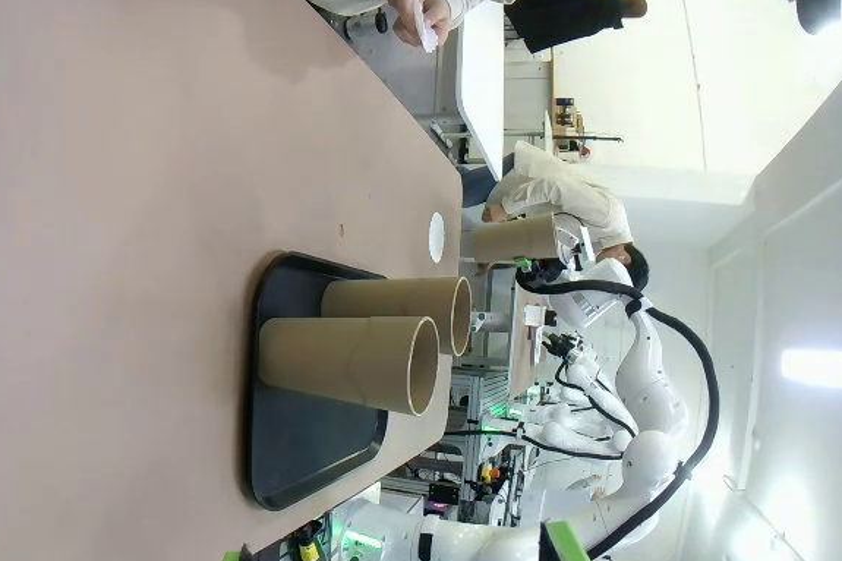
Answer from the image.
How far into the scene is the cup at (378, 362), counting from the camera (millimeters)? The cup at (378, 362) sits about 427 mm away.
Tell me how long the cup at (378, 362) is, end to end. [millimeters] I make the cup at (378, 362) about 168 mm.
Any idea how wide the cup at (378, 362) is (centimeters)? Maybe 7.2 cm.
